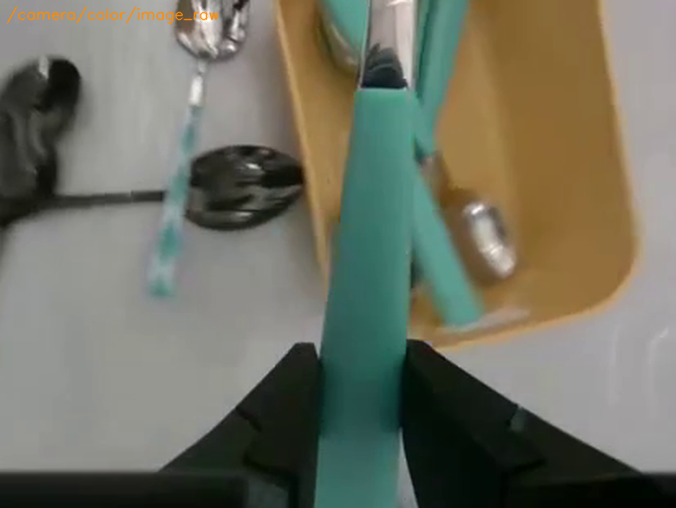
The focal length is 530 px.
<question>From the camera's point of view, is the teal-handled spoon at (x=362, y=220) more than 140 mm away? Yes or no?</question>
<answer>No.</answer>
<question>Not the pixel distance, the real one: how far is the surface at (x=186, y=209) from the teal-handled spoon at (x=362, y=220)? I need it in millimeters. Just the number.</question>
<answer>196</answer>
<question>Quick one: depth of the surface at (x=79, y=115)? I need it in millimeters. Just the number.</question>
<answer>264</answer>
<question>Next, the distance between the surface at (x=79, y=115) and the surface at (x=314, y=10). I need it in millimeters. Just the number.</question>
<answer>136</answer>
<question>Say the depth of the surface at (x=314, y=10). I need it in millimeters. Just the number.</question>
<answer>288</answer>
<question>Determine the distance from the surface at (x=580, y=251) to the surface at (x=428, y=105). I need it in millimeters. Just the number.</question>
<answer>106</answer>
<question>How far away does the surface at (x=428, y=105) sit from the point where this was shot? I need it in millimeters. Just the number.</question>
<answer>280</answer>
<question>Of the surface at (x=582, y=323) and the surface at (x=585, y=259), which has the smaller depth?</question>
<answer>surface at (x=585, y=259)</answer>
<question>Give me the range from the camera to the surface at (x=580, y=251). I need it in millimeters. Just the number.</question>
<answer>269</answer>
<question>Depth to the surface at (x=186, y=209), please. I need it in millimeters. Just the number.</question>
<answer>269</answer>
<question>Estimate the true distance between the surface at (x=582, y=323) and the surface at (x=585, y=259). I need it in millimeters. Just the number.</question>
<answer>82</answer>
